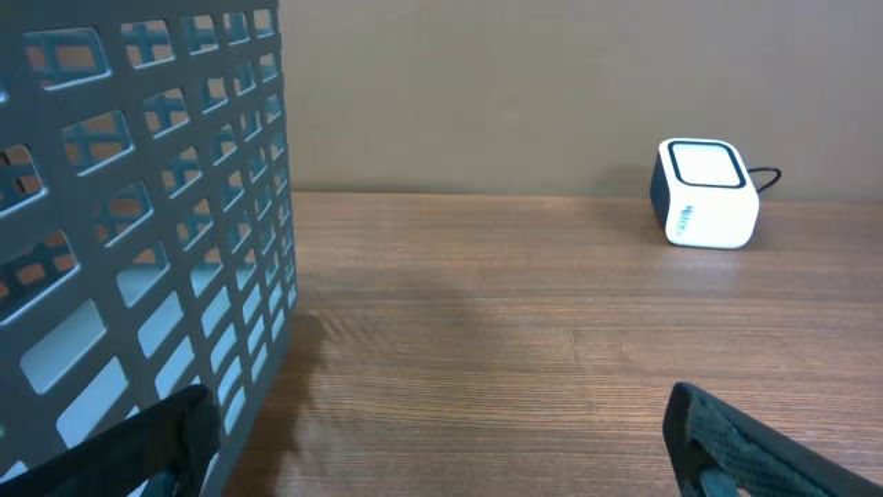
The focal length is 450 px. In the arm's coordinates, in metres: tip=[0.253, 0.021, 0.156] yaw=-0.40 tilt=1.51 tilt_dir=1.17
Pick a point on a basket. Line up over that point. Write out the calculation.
Basket: at (152, 207)
Where the gripper would land: below the image
Error right in the image ≈ -0.101 m
Error up in the image ≈ 0.075 m
Image right, in the arm's axes = (cos(yaw), sin(yaw)) = (cos(-0.40), sin(-0.40)) = (0.921, -0.389)
Image up, in the arm's axes = (-sin(yaw), cos(yaw)) = (0.389, 0.921)
Move = error right · image right + error up · image up = -0.101 · (0.921, -0.389) + 0.075 · (0.389, 0.921) = (-0.064, 0.108) m
Goal = tip + move = (0.253, 0.021) + (-0.064, 0.108) = (0.189, 0.129) m
Distance to move = √((-0.064)² + 0.108²) = 0.126 m
Lined up to begin with (within 0.02 m)? 0.126 ≥ 0.02, so no
